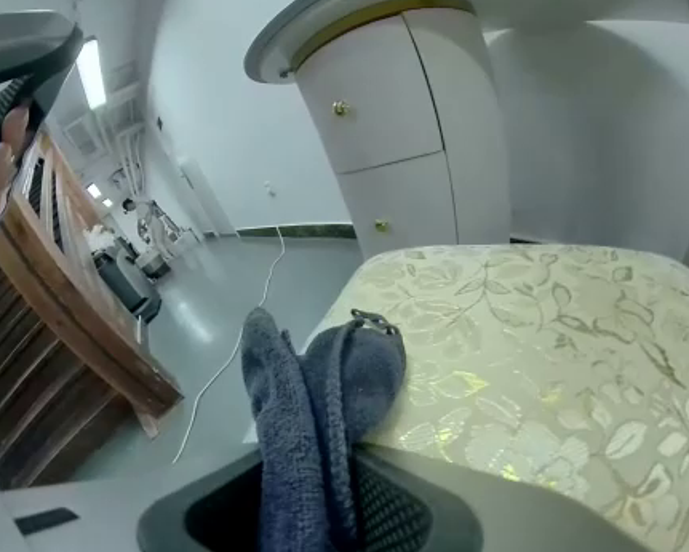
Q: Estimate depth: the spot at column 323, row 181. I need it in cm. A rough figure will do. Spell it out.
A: one hundred thirty-eight centimetres
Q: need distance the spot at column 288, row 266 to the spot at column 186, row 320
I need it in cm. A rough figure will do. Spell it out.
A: seventy-seven centimetres
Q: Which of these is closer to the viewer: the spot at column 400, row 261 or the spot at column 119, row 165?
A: the spot at column 400, row 261
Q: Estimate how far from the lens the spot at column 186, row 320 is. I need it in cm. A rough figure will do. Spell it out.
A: one hundred thirty-six centimetres
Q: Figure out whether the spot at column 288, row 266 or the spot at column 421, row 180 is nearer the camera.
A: the spot at column 421, row 180
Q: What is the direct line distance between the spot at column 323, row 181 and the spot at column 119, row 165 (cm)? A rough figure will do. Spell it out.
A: four hundred thirty-one centimetres
